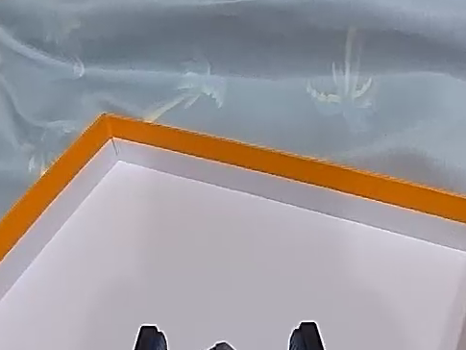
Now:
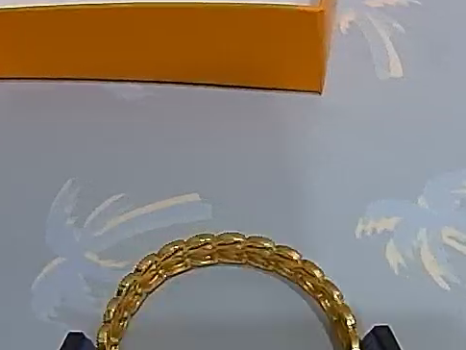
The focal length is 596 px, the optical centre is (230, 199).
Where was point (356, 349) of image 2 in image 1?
out of view
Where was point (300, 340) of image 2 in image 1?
out of view
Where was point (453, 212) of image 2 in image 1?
out of view
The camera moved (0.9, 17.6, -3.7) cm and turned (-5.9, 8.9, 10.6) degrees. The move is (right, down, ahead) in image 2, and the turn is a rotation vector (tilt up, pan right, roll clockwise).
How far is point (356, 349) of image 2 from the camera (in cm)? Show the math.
Match in image 1: out of view, so can't triangulate
Estimated depth ≈ 12.3 cm
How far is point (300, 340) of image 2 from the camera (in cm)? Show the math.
Match in image 1: out of view, so can't triangulate
Estimated depth ≈ 13.1 cm
